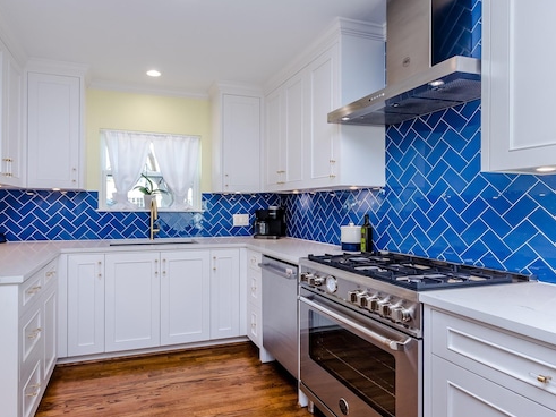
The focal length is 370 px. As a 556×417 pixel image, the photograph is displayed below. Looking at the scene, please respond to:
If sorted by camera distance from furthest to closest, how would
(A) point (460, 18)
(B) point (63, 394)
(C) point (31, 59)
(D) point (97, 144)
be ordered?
(D) point (97, 144)
(C) point (31, 59)
(B) point (63, 394)
(A) point (460, 18)

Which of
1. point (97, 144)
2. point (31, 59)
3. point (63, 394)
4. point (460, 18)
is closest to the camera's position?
point (460, 18)

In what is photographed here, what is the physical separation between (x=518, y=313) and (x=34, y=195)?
3.52 m

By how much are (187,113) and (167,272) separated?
1.67 meters

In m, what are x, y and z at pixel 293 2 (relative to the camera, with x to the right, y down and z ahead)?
(0.09, -1.19, 2.12)

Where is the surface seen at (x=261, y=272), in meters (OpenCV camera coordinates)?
(-0.15, 0.51, 2.96)

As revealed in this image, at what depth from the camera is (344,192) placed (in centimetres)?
299

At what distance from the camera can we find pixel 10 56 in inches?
95.3

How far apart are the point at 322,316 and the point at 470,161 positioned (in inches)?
44.0

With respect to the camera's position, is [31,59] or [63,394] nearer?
[63,394]

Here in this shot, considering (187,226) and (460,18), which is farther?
(187,226)

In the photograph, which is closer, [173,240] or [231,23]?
[231,23]

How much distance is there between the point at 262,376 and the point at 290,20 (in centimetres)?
246

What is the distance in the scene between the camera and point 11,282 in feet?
5.30

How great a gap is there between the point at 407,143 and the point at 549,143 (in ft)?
3.63

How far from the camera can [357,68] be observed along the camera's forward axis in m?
2.45

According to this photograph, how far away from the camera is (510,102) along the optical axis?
1.43 metres

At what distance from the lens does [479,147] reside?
1905 mm

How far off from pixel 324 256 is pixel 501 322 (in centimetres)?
117

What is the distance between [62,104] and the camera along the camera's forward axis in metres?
2.92

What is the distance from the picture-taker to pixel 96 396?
2325mm

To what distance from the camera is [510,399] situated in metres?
1.19

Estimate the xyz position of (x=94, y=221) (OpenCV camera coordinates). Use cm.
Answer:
(-174, 12, 333)
